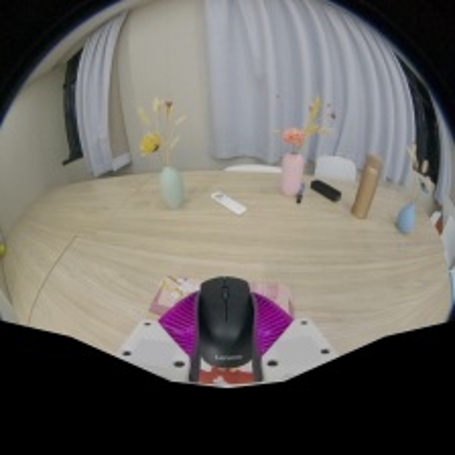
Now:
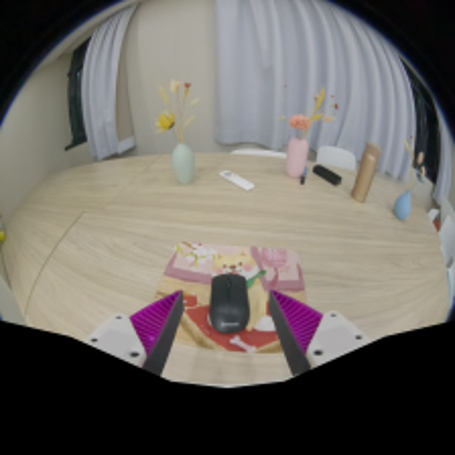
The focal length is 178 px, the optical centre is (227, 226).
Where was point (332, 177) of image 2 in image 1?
[330, 193]
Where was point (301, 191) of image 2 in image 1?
[297, 212]
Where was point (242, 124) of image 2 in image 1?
[237, 138]
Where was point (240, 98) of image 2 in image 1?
[234, 110]
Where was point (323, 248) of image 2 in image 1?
[319, 279]
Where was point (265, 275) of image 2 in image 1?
hidden
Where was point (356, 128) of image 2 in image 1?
[355, 136]
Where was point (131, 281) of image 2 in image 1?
[118, 315]
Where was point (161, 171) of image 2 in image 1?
[152, 193]
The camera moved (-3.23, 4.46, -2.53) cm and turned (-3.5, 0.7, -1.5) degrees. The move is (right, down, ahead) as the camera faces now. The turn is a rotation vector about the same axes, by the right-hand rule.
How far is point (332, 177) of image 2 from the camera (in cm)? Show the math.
In image 1: (330, 193)
Lens distortion: too large to triangulate
Depth: about 56.9 cm
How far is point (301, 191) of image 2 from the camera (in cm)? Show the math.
In image 1: (297, 212)
Lens distortion: too large to triangulate
Depth: about 52.8 cm
